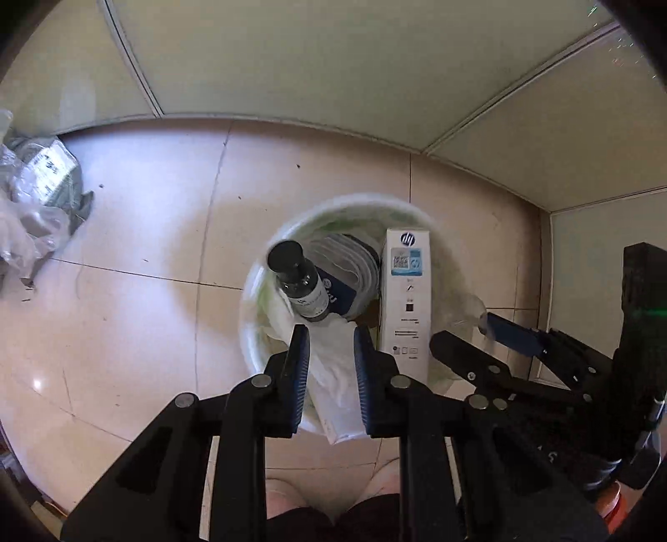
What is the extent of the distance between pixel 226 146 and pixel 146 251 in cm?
16.6

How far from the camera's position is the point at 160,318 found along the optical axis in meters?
0.26

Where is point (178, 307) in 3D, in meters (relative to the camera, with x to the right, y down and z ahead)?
(-0.188, 0.046, 0.267)

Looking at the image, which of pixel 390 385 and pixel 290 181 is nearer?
pixel 390 385

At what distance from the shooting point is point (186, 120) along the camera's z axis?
10.36 inches

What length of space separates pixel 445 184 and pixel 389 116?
153 millimetres

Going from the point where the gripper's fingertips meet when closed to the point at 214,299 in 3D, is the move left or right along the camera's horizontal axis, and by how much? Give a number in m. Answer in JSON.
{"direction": "left", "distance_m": 0.141}

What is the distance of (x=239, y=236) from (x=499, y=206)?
1.400ft

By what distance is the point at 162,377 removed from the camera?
25.7 cm

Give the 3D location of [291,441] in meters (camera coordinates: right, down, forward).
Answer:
(-0.059, 0.241, 0.296)

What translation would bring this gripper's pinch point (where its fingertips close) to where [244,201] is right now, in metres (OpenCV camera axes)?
(-0.107, -0.116, 0.157)

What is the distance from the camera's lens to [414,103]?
217 millimetres

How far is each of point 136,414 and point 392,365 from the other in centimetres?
37.9

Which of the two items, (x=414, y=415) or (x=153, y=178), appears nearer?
(x=414, y=415)

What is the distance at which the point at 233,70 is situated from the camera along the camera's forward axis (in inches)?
6.93

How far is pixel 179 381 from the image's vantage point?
0.864 ft

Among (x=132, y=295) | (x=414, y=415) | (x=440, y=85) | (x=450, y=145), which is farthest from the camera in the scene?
(x=450, y=145)

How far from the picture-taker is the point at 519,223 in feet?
1.31

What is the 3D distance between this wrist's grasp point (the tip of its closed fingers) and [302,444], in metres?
0.28

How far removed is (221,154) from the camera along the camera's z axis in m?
0.28

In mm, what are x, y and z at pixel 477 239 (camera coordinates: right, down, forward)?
(228, -48, 363)

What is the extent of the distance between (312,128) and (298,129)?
0.061 ft

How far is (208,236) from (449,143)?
32.4cm

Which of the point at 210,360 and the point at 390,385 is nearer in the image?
the point at 390,385

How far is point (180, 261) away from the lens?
0.879 ft

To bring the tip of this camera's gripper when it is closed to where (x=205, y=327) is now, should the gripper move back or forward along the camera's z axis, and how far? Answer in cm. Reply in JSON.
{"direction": "forward", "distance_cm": 14.4}

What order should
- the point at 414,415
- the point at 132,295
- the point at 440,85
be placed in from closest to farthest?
the point at 414,415
the point at 440,85
the point at 132,295
